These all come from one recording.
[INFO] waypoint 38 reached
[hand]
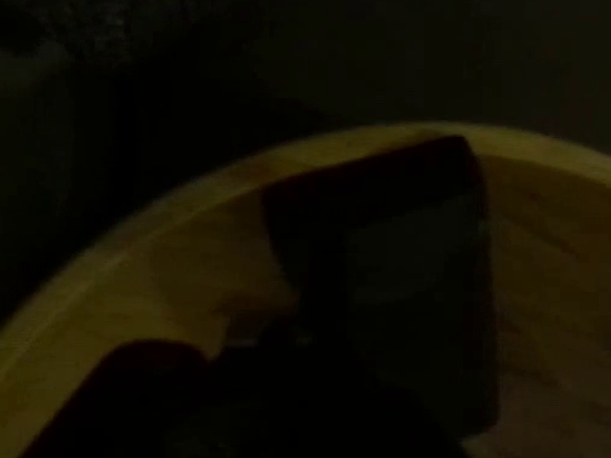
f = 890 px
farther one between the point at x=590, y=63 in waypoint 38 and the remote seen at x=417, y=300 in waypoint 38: the point at x=590, y=63 in waypoint 38
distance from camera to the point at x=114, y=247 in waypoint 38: 20.7 cm
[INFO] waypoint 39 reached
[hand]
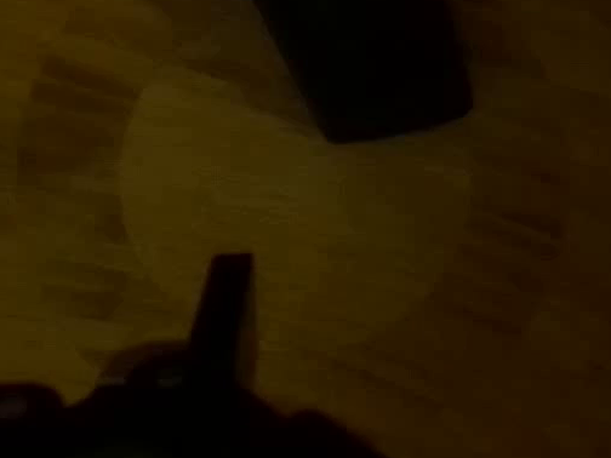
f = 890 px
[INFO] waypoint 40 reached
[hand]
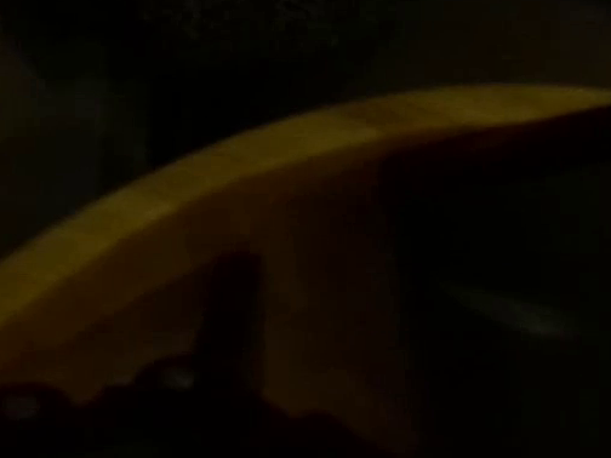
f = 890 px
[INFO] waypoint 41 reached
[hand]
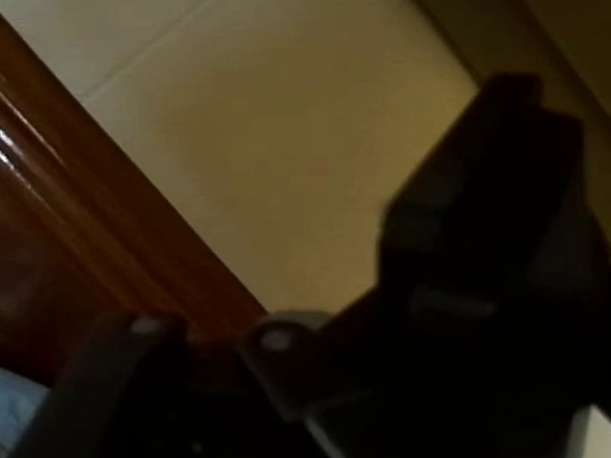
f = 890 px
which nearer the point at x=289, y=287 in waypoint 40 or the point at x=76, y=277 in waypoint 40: the point at x=76, y=277 in waypoint 40
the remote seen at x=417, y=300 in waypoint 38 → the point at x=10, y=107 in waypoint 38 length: 13.1 cm
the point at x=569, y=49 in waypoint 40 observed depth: 24.7 cm
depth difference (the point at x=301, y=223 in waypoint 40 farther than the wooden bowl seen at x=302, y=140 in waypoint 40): 2.3 cm
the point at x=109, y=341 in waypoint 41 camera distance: 11.8 cm
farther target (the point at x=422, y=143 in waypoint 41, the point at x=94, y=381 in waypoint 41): the point at x=422, y=143 in waypoint 41
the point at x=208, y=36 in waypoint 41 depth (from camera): 47.3 cm
